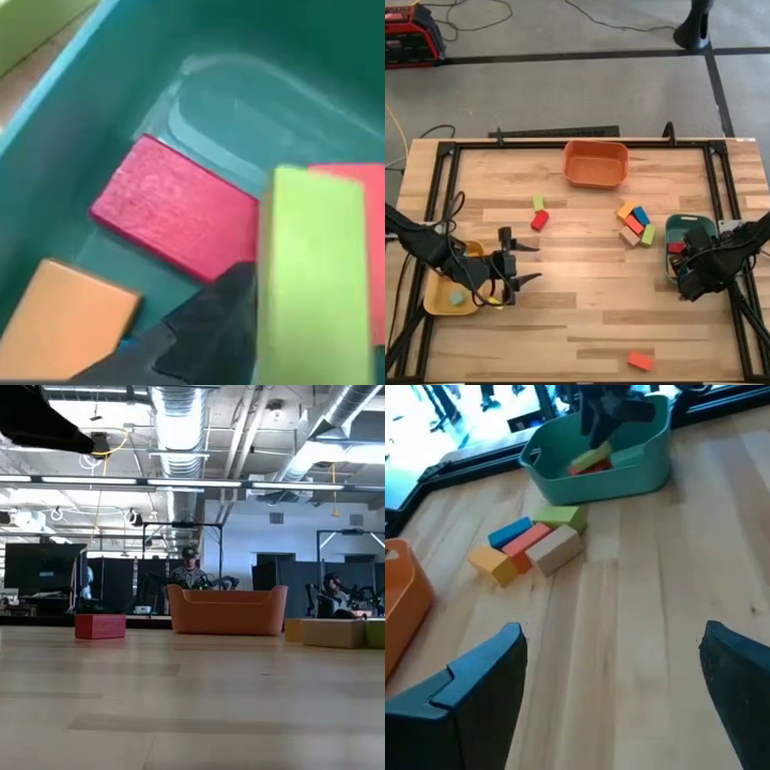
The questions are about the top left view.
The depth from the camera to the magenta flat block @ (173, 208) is 15 centimetres.
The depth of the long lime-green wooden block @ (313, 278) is 11 centimetres.
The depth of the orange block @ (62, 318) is 14 centimetres.
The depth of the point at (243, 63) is 17 centimetres.
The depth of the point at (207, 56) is 17 centimetres.
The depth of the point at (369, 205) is 15 centimetres.
